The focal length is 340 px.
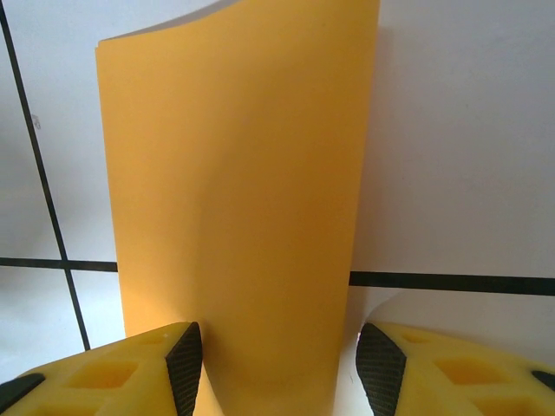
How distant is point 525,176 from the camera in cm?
6.9

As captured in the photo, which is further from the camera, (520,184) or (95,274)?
(95,274)

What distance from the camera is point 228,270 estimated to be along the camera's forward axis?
0.098m

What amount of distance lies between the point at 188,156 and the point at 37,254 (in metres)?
0.096

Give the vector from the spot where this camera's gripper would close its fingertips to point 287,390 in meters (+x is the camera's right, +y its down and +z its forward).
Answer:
(0.001, 0.018, 0.007)

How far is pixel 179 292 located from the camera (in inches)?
4.32

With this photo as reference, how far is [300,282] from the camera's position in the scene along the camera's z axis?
0.090 meters

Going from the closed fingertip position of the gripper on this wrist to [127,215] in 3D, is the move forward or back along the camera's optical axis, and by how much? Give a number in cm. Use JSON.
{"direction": "forward", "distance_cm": 2.2}

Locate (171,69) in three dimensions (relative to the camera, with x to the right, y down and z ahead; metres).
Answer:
(-0.029, -0.039, 0.094)

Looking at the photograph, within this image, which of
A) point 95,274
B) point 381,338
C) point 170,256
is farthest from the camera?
point 95,274

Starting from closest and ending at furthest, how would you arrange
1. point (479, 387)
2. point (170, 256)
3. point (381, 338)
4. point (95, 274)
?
point (479, 387) → point (381, 338) → point (170, 256) → point (95, 274)

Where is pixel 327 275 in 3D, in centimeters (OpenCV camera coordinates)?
(1.3, 1.6, 8.8)

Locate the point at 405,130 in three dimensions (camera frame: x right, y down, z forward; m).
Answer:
(0.028, -0.018, 0.076)

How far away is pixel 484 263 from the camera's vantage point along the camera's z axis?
7.5cm

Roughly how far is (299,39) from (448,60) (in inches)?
1.25

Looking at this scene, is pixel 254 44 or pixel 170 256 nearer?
pixel 254 44

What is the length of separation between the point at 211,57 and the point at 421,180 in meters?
0.060

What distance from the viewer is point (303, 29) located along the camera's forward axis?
0.247 feet

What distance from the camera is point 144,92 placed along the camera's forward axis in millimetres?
100

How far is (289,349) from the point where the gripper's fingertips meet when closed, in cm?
0.5

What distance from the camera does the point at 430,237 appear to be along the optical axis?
0.079 meters

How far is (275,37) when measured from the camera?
3.08 inches

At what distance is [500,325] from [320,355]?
0.045 meters

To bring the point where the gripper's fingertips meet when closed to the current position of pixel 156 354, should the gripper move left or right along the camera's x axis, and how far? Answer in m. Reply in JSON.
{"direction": "left", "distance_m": 0.027}

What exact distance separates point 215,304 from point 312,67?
0.071 meters

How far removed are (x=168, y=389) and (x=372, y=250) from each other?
5.5 centimetres
